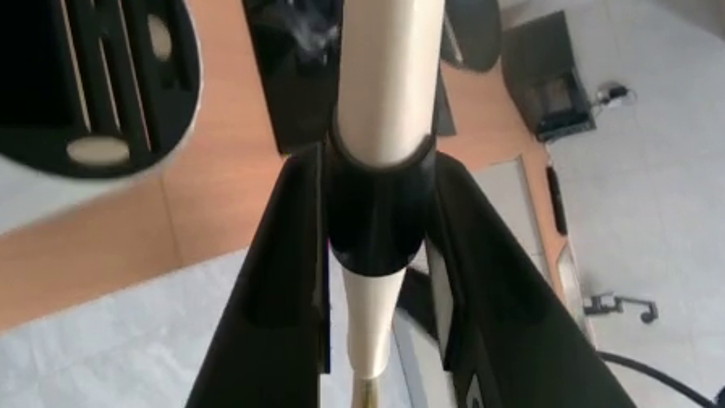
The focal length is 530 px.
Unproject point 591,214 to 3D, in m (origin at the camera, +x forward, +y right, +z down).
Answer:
(1.914, 0.806, 0.036)

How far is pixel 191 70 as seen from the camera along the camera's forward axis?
262 mm

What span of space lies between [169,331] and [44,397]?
1.152ft

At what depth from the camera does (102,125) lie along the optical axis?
0.210 m

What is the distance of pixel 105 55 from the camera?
0.715 ft

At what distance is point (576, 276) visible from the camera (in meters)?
1.893

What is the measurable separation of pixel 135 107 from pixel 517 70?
1.648 m

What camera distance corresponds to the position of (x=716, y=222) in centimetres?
177.2

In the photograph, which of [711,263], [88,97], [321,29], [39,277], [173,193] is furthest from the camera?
[711,263]

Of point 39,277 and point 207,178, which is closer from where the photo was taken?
point 39,277

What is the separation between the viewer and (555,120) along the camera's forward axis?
1.759m

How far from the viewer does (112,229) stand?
16.93 inches

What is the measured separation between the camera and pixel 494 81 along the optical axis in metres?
1.570

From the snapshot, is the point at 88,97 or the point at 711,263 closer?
the point at 88,97

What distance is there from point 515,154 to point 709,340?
0.953 metres

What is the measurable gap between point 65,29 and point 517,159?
1517 millimetres

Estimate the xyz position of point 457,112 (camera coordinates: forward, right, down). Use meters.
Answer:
(1.171, 0.205, -0.202)

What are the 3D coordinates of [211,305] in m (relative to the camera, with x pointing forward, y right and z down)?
(1.536, -0.445, 0.295)

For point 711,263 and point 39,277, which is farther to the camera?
point 711,263

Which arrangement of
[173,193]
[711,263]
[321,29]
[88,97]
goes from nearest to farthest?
[88,97] < [173,193] < [321,29] < [711,263]

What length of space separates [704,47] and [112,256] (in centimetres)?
192.6

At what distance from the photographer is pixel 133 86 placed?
0.228 m

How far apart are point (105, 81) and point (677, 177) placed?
1.962 metres
